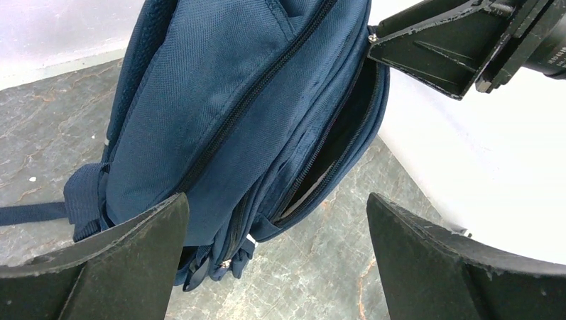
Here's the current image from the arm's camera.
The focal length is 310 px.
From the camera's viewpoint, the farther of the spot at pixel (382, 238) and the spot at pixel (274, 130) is the spot at pixel (274, 130).
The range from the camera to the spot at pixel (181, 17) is 14 centimetres.
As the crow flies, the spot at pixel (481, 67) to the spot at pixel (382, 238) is 16 centimetres.
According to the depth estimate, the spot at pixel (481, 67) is 21 centimetres from the camera.
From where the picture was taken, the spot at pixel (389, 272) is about 12 centimetres away.
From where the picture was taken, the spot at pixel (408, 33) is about 23 centimetres away.
